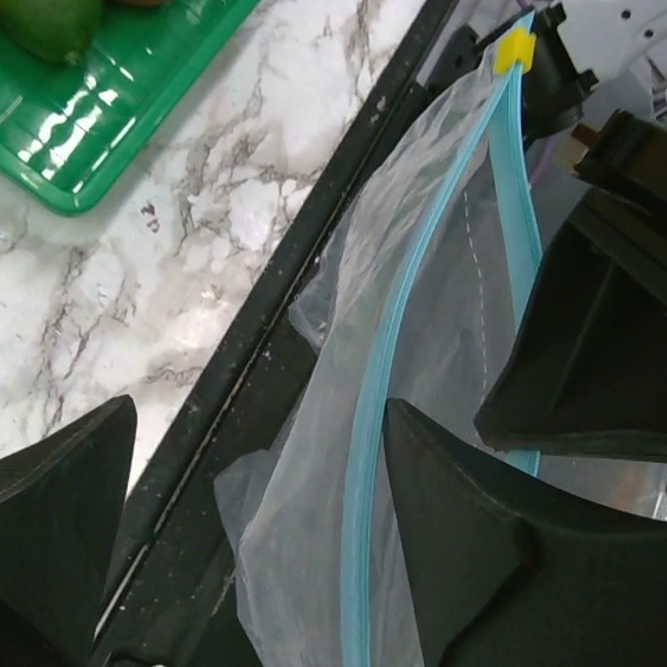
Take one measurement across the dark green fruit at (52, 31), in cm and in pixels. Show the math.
Actual size ≈ 5.1 cm
Opposite edges: (6, 31), (95, 31)
Size in pixels = 95 - 6 = 89 px
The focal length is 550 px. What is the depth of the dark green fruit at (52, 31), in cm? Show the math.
Distance = focal length · actual size / size in pixels = 550 · 5.1 / 89 = 31.5 cm
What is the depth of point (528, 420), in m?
0.16
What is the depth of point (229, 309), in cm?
40.4
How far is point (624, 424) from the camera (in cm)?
13.0
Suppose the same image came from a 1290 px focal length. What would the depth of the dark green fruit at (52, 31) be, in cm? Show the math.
Distance = focal length · actual size / size in pixels = 1290 · 5.1 / 89 = 73.9 cm
